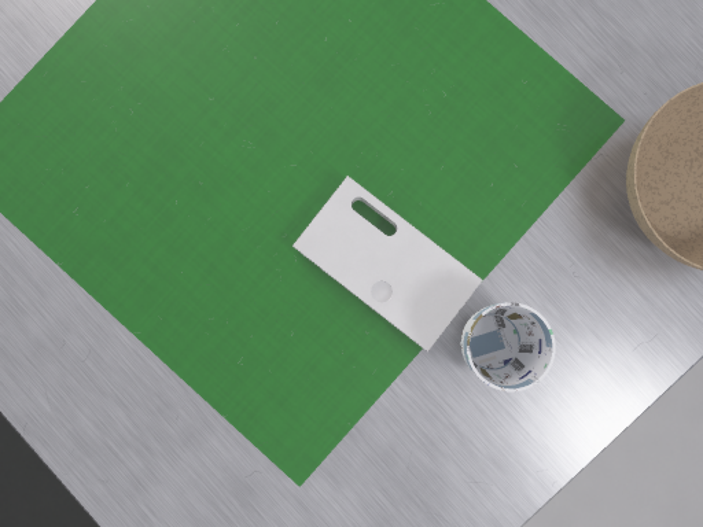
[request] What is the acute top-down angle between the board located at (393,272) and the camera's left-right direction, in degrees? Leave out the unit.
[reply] 38
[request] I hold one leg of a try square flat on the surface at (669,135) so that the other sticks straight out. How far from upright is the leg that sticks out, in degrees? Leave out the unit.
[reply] 53
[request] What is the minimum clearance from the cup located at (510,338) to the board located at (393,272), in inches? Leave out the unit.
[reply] 0.4
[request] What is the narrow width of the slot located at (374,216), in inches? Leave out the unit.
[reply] 0.4
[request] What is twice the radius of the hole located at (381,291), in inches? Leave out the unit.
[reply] 0.6
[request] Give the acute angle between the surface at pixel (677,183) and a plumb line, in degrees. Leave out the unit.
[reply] 90
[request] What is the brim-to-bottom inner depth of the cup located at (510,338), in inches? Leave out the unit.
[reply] 2.4
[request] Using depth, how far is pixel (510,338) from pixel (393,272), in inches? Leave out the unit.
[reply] 3.8
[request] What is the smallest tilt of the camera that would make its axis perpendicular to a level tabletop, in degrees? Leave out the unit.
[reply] 3
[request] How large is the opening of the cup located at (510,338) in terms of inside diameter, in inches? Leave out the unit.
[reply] 2.1
